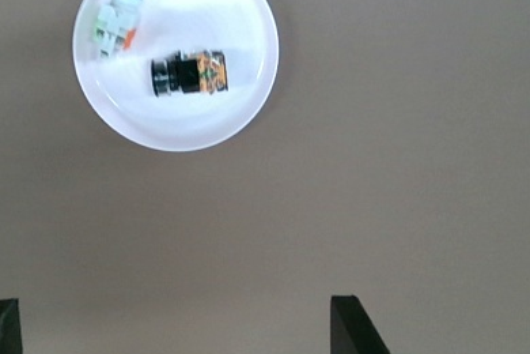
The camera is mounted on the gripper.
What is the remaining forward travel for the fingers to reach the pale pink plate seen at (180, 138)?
33.9 cm
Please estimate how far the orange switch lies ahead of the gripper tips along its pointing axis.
31.2 cm
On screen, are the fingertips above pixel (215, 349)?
yes
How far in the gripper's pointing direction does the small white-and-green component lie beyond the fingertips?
29.8 cm
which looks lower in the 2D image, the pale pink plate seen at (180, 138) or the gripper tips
the gripper tips
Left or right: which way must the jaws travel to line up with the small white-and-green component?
left
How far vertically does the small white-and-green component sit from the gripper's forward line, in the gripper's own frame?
up 10.5 cm
